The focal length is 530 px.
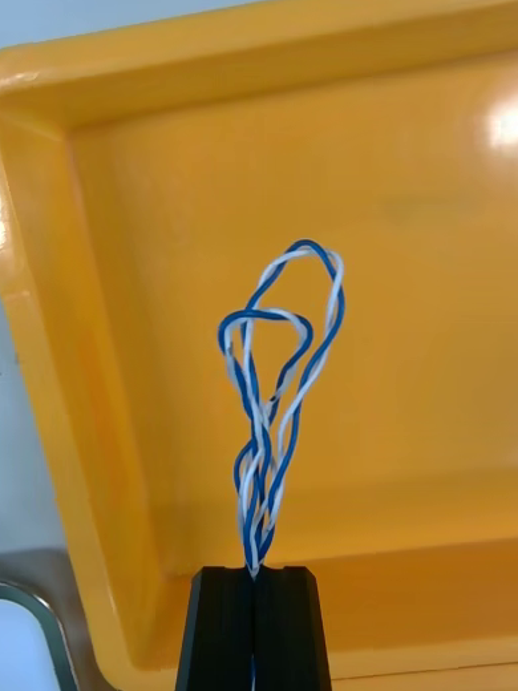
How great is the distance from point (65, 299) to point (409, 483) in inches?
8.44

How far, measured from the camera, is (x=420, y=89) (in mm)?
252

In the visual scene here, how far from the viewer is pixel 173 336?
28.8 cm

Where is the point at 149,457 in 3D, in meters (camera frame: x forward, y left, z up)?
(0.307, 0.064, -0.065)

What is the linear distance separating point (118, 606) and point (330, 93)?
10.83 inches

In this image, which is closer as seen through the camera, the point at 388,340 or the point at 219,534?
the point at 388,340

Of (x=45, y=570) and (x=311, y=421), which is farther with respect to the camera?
(x=45, y=570)

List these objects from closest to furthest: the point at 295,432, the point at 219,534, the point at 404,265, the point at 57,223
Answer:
the point at 57,223
the point at 404,265
the point at 295,432
the point at 219,534

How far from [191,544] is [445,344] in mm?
190

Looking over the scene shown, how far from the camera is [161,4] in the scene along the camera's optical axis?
24.8cm

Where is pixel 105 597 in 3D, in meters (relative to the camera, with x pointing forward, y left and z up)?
(0.257, 0.075, -0.122)

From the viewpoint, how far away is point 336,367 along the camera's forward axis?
0.29 metres

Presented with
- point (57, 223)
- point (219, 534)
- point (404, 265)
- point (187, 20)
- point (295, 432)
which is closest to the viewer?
point (187, 20)

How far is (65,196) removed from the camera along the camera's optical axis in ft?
0.85

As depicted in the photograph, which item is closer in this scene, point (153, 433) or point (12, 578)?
point (153, 433)

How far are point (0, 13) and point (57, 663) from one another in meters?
0.36

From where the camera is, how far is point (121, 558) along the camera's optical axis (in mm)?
273

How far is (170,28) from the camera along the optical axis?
189 millimetres

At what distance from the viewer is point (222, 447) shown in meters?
0.30

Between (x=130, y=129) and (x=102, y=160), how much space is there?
2.1 cm

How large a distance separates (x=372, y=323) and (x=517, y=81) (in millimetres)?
138

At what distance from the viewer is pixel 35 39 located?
25.4cm

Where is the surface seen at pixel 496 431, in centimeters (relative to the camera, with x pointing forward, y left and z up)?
(29.8, -13.4, -4.8)
